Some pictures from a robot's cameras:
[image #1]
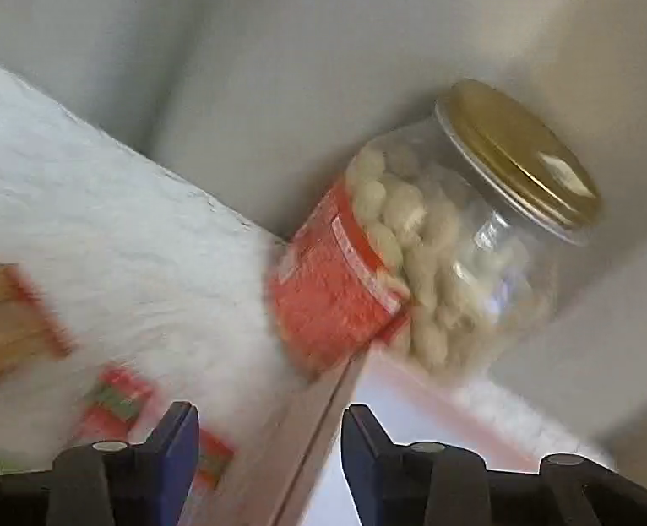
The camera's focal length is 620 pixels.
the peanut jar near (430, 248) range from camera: 26.6 centimeters
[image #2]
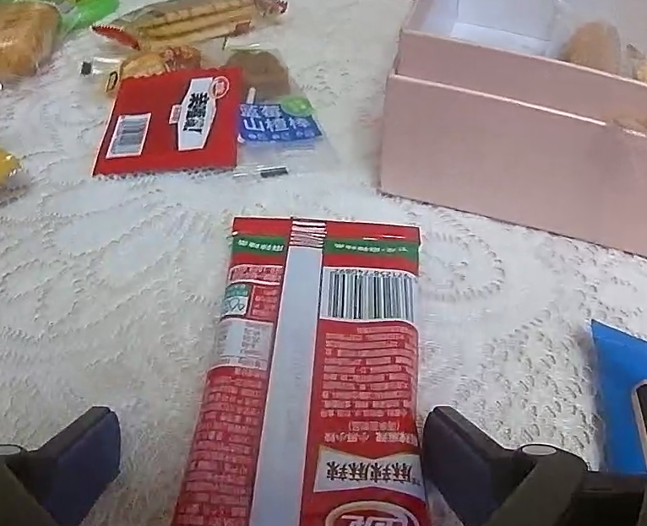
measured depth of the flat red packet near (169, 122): 27.0 centimeters
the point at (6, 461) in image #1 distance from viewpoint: 20.0 centimeters
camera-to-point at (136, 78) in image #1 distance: 33.7 centimeters
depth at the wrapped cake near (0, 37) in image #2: 29.5 centimeters
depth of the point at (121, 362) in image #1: 25.3 centimeters
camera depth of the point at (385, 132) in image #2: 22.9 centimeters
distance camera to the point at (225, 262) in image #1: 31.3 centimeters
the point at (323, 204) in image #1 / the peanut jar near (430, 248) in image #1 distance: 6.4 centimeters
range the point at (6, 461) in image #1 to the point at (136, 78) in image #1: 22.2 centimeters
